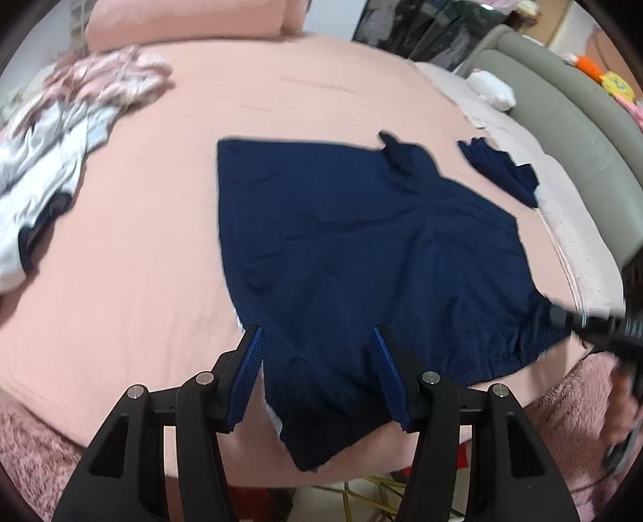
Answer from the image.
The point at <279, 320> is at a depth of 15.4 cm.
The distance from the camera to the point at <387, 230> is 21.1 cm.
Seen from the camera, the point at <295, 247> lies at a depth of 18.1 cm.
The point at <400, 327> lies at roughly 16.9 cm from the camera.
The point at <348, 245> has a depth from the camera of 19.3 cm.
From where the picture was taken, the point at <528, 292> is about 21.7 cm away.
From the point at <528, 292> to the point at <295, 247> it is 27.5 cm.
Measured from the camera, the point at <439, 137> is 38.8 cm away.
